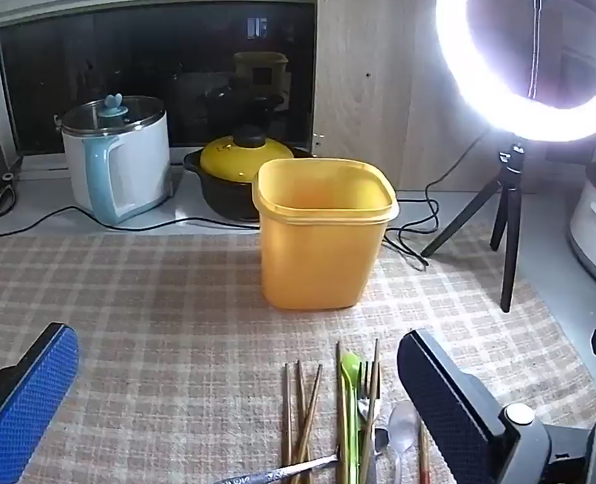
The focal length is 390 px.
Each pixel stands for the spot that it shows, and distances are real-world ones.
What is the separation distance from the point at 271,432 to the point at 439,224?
0.443m

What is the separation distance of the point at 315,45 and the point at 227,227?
1.026 feet

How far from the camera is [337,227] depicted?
359 millimetres

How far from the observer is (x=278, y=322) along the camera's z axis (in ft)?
1.381

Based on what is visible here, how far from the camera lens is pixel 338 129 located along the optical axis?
62.3 centimetres

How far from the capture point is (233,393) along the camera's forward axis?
0.342 metres

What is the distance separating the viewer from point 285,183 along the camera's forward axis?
437mm

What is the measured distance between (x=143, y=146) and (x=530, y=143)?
20.22 inches

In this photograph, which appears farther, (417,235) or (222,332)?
(417,235)

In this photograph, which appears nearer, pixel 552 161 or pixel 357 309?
pixel 357 309

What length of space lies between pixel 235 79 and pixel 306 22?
0.551 ft

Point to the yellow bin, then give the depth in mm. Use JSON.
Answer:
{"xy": [321, 238], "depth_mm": 366}

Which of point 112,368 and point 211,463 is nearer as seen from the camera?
point 211,463

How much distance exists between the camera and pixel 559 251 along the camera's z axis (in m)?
0.587

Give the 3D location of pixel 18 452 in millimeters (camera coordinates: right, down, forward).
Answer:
(-61, 50, 61)

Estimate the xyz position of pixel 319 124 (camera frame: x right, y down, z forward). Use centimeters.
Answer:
(3.9, -19.1, 61.4)

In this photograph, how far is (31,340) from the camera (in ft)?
1.121

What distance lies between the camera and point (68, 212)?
54.2 centimetres
